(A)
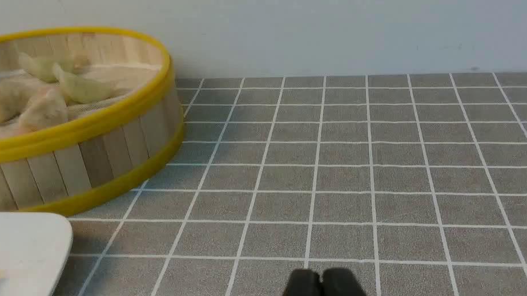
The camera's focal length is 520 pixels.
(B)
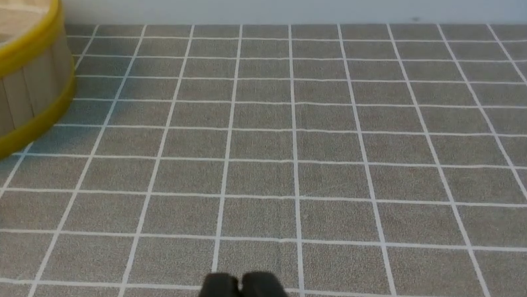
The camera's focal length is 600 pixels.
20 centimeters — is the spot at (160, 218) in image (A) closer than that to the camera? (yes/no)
No.
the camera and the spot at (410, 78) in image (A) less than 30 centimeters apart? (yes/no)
No.
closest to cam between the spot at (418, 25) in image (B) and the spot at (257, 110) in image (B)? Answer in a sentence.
Of the spot at (418, 25) in image (B) and the spot at (257, 110) in image (B), the shallower in depth is the spot at (257, 110) in image (B).
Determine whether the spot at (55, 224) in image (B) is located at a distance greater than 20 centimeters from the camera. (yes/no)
Yes.
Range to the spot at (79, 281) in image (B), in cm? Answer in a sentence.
Relative to the camera, the spot at (79, 281) in image (B) sits at a depth of 29.6 centimeters.
